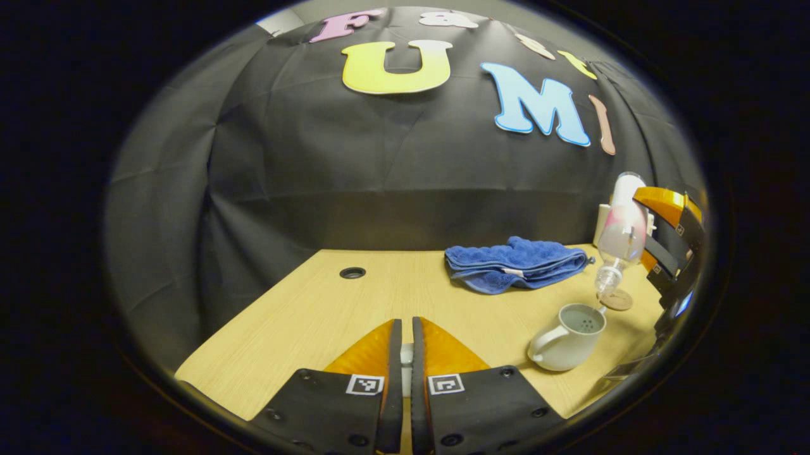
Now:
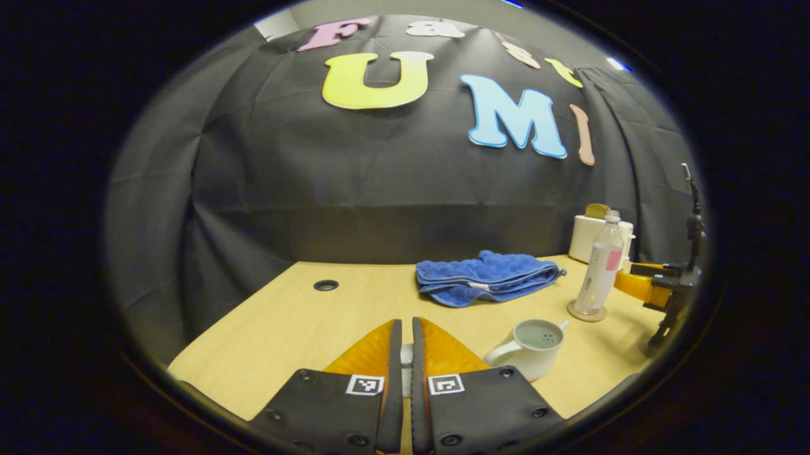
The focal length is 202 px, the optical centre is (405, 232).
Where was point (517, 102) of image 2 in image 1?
[539, 90]
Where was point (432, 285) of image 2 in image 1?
[465, 271]
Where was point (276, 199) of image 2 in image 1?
[298, 186]
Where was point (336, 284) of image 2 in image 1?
[364, 272]
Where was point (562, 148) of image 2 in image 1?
[585, 137]
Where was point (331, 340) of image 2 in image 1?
[362, 331]
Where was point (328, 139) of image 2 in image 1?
[351, 124]
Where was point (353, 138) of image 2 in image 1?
[378, 123]
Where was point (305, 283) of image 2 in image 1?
[330, 271]
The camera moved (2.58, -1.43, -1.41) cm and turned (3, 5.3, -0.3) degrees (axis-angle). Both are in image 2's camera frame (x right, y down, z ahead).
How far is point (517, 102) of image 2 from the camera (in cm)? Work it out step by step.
Match in image 1: (539, 90)
Lens distortion: too large to triangulate
Depth ~ 45.2 cm
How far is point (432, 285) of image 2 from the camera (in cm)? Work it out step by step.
Match in image 1: (465, 271)
Lens distortion: too large to triangulate
Depth ~ 37.3 cm
